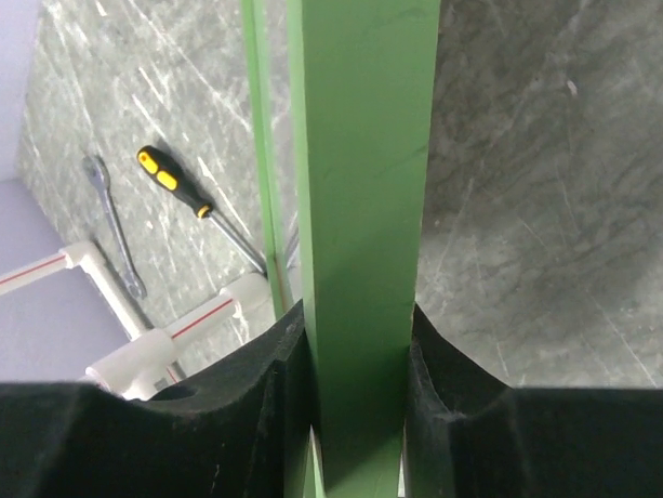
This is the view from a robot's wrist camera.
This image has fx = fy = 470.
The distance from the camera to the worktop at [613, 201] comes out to 25 centimeters.
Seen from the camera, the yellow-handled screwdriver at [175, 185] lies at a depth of 51 centimeters.
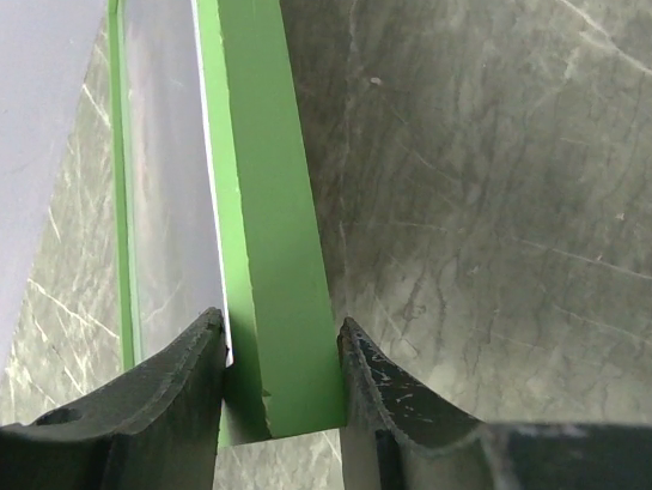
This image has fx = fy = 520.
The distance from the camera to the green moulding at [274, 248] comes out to 12 centimeters.
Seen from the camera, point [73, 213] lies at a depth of 55 centimeters.
